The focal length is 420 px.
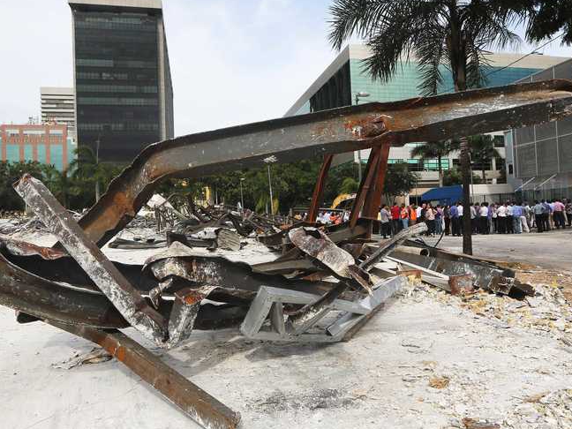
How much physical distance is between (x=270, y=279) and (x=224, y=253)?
8999 mm

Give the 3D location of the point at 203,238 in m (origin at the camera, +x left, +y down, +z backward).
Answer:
(2.60, 0.76, -13.33)

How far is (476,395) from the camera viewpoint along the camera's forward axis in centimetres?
272

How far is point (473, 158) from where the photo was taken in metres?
53.5

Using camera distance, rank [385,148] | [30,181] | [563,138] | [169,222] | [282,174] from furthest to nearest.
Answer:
[282,174], [563,138], [169,222], [385,148], [30,181]

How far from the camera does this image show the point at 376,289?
3818 millimetres

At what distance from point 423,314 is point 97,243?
3.48m

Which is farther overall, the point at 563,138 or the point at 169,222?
the point at 563,138

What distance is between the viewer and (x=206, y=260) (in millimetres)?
3084

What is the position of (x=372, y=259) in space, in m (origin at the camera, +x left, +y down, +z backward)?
(-0.70, 0.37, -3.45)

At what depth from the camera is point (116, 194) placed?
9.71 feet

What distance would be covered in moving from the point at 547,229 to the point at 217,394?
2159 centimetres

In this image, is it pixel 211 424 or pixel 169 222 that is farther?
pixel 169 222

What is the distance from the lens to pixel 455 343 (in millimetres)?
3712

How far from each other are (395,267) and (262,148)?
5164mm

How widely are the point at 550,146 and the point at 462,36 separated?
24134 mm

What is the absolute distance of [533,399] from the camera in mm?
2625

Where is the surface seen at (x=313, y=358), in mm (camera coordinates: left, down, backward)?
(-226, 1176, -3466)

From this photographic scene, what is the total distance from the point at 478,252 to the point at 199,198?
4171cm

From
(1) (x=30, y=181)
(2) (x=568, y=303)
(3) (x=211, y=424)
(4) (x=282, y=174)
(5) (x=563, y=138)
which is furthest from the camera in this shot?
(4) (x=282, y=174)

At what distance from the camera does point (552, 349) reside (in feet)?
11.4

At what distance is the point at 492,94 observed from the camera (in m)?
2.69

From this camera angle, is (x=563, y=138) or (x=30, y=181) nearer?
(x=30, y=181)
